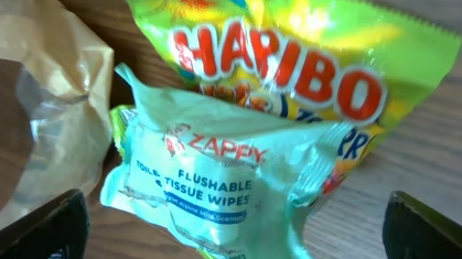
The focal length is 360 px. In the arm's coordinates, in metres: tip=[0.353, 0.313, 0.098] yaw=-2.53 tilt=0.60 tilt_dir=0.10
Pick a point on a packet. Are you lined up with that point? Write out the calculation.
Packet: at (221, 174)
Spot straight below the gripper: (308, 147)
Gap right in the picture ≈ -0.025 m
Gap up in the picture ≈ -0.008 m
Picture right, in the arm's axes = (cos(yaw), sin(yaw)) = (cos(-2.53), sin(-2.53)) = (-0.819, -0.574)
Picture up, in the arm's axes = (-sin(yaw), cos(yaw)) = (0.574, -0.819)
Move = gap right · picture right + gap up · picture up = -0.025 · (-0.819, -0.574) + (-0.008) · (0.574, -0.819) = (0.016, 0.021) m
Target = tip + move = (0.353, 0.313) + (0.016, 0.021) = (0.369, 0.334) m
Length of the move = √(0.016² + 0.021²) = 0.026 m
Lined up (within 0.02 m)? 0.026 ≥ 0.02, so no
